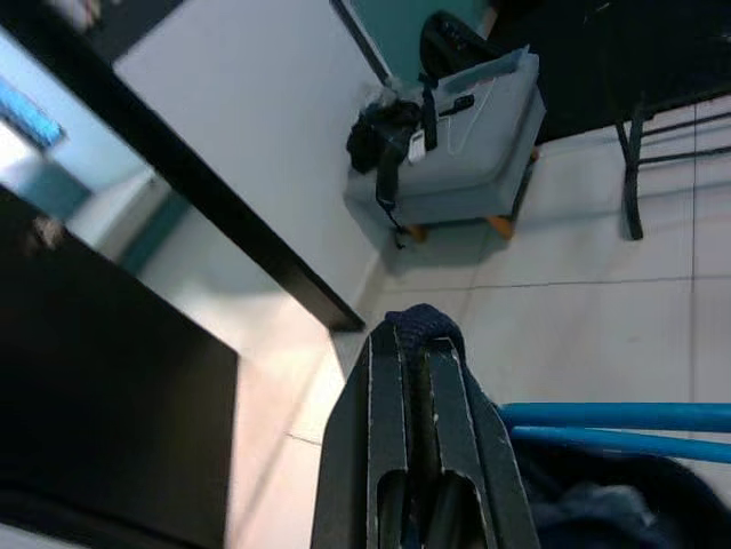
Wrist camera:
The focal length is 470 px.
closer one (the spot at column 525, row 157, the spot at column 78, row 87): the spot at column 78, row 87
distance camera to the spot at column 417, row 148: 121 centimetres
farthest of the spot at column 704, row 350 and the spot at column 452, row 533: the spot at column 704, row 350
